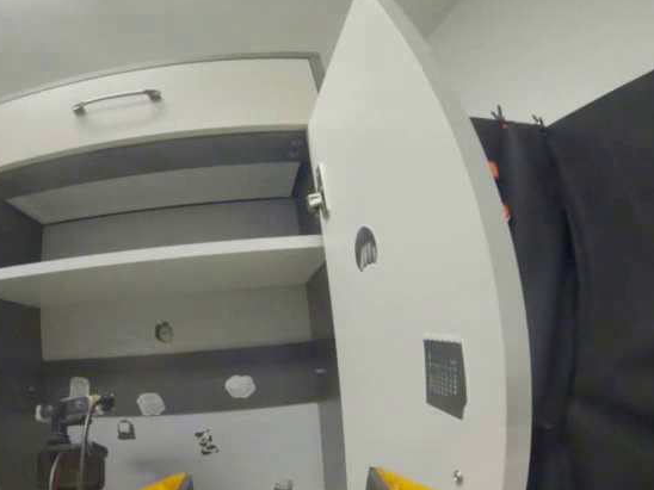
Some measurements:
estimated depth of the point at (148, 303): 0.64 m
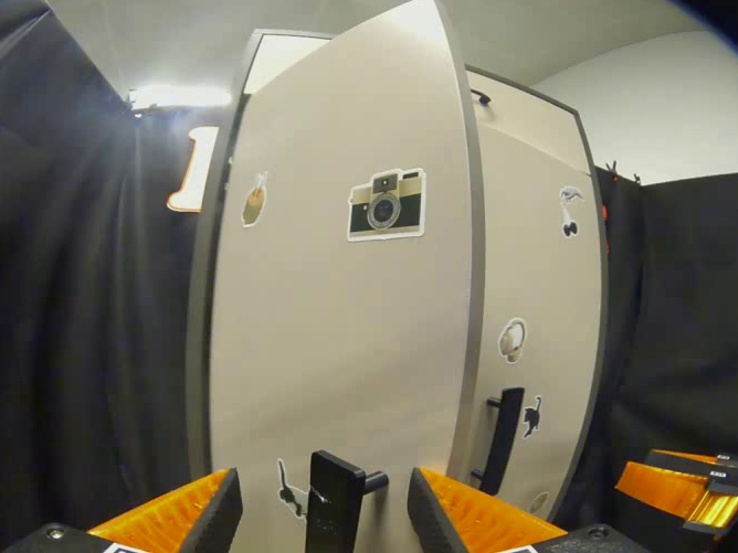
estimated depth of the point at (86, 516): 0.41 m
